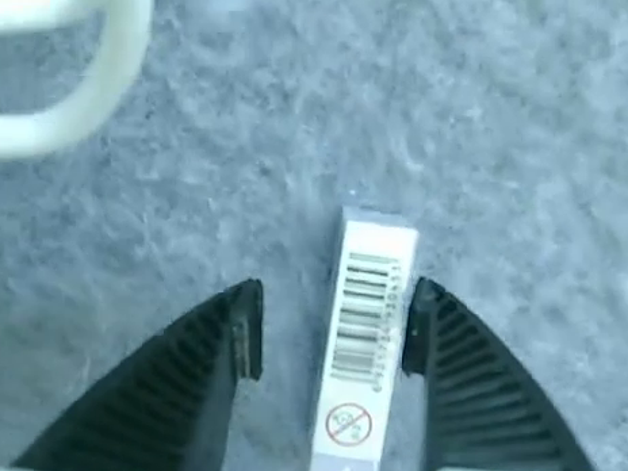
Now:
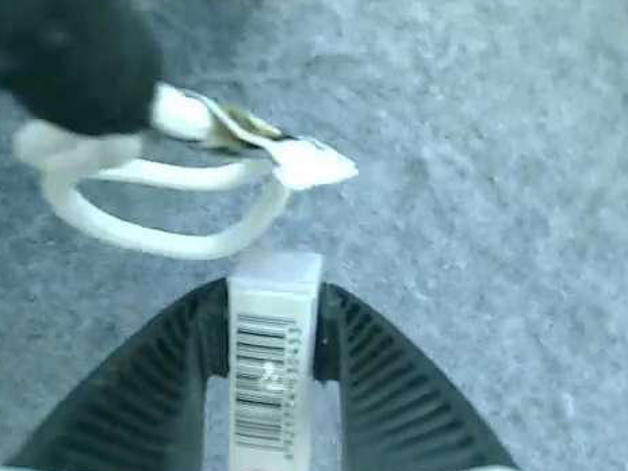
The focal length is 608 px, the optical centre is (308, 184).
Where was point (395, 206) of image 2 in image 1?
[377, 35]
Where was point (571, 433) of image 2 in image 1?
out of view
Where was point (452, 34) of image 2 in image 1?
out of view
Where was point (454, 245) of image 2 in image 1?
[467, 87]
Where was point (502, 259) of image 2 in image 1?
[540, 101]
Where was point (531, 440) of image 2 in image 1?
[576, 341]
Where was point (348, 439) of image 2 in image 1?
on the gripper
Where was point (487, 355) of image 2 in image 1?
[517, 237]
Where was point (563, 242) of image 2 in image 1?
out of view
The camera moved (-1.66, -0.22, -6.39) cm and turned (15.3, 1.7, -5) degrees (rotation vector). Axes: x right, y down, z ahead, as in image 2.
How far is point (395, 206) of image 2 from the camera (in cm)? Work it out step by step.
Match in image 1: (377, 35)
Lens distortion: small
With the camera's turn undone = (377, 35) rotated by (-15.3, -1.7, 5) degrees = (362, 206)
Shift in x = 362 - 395 = -33 px
Pixels from centre = 362 - 308 = 54 px
Depth = (focal length * move right - pixels from centre * move ahead) / shift = (608 * (-1.66) - 54 * (-6.39)) / (-33) = (-1009.28 - (-345.06)) / (-33) = -664.22 / (-33) = 20.1 cm
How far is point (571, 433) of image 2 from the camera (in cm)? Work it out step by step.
Match in image 1: out of view, so can't triangulate
Depth: about 19.5 cm
